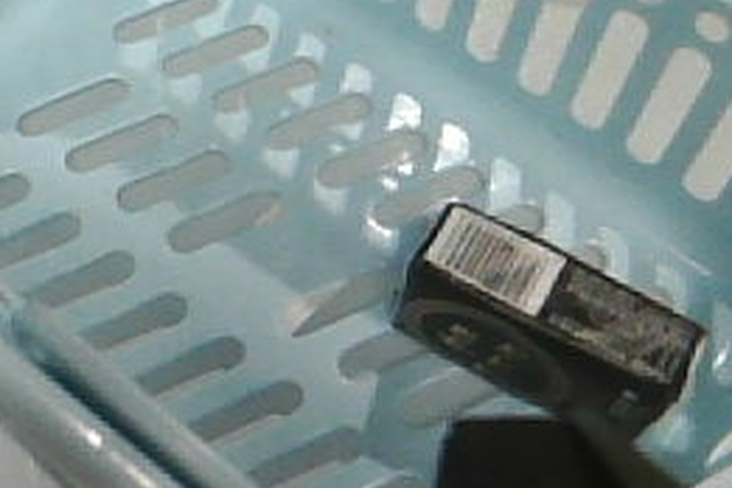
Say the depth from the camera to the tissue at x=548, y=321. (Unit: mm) I'd say 354 mm.
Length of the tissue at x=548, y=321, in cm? I make the tissue at x=548, y=321 about 7.3 cm.
